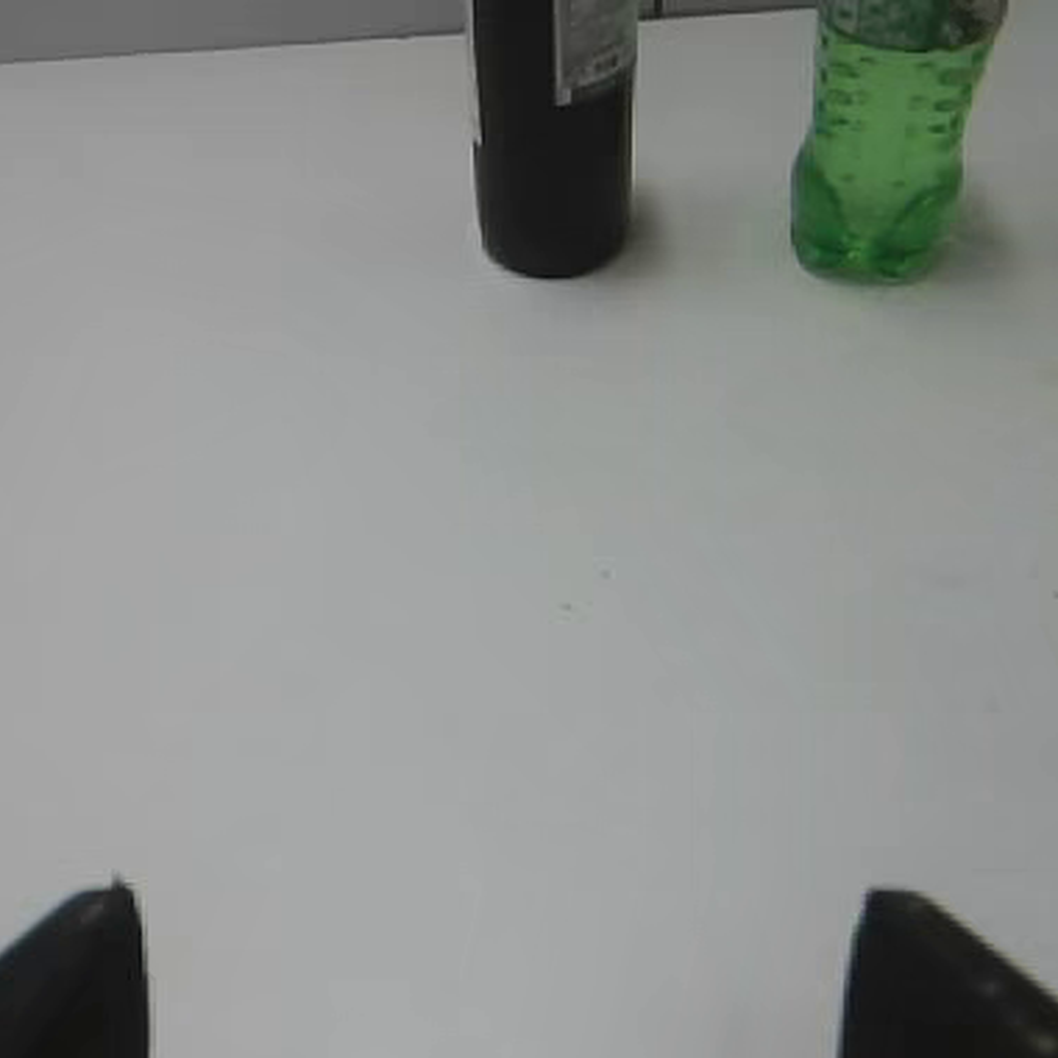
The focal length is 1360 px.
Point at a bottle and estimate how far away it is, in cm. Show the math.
Pixel: (549, 57)
Edge pixels: (474, 139), (630, 139)
Span in the image = 630 − 474 = 156 px
Real span ≈ 5.7 cm
Depth = focal length × real span ÷ span in the image = 1360 × 5.7 ÷ 156 = 49.7 cm
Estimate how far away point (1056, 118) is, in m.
0.585
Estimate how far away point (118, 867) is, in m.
0.382
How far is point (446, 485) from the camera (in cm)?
47.0
